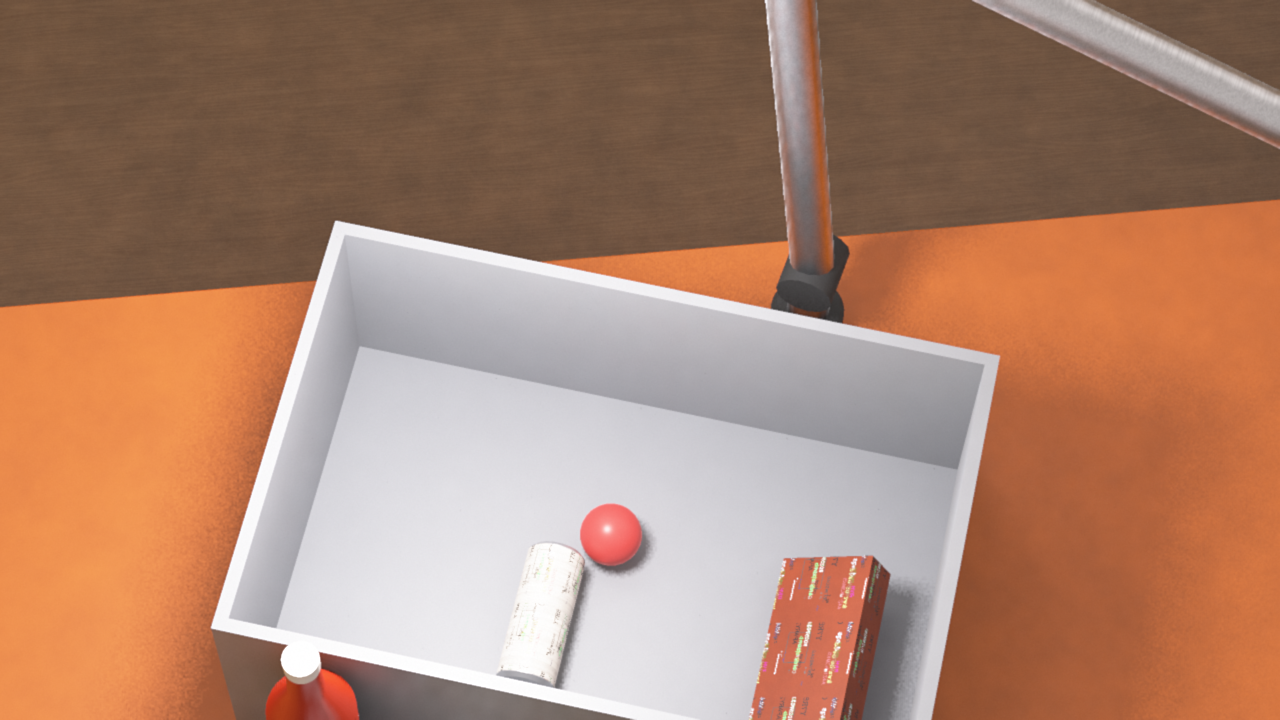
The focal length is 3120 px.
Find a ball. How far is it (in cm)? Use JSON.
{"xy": [610, 534], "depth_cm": 282.5}
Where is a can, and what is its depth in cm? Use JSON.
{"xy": [542, 614], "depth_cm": 279.0}
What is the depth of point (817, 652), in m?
2.770
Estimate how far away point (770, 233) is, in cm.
375.2
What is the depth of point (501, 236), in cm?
374.3
